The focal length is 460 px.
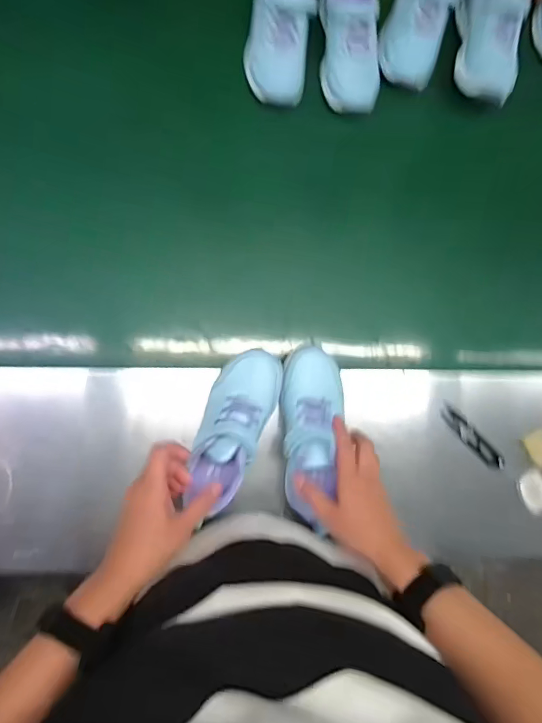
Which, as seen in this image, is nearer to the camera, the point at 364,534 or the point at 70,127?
the point at 364,534

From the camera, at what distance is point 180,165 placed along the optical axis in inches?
31.42

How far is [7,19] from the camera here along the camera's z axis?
0.56 metres

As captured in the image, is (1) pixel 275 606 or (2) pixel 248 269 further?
(2) pixel 248 269

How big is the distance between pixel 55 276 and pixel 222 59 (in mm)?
466

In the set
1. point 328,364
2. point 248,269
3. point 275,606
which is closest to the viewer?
point 275,606

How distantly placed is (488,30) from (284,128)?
1.123ft

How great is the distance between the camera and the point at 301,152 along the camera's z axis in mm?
832

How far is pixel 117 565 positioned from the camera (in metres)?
0.41

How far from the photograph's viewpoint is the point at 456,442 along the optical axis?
2.062 ft

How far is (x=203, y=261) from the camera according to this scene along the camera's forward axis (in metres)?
0.87

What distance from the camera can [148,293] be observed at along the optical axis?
2.731ft

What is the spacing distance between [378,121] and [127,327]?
57.9 centimetres

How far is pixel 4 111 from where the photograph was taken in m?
0.59

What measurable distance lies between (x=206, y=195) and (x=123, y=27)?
0.29 metres

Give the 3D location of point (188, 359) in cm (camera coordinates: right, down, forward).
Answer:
(-11.2, -0.4, 61.4)

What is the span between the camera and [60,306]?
724 millimetres

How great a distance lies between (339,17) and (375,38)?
0.06 meters

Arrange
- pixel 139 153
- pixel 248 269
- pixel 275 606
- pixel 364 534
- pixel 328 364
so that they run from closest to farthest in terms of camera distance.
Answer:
pixel 275 606 < pixel 364 534 < pixel 328 364 < pixel 139 153 < pixel 248 269

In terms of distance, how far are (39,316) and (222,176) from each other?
16.06 inches

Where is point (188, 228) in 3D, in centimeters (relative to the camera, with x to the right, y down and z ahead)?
(-15.6, -25.1, 84.1)

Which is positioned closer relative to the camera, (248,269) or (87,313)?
(87,313)

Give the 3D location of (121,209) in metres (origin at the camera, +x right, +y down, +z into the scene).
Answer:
(-0.258, -0.262, 0.764)
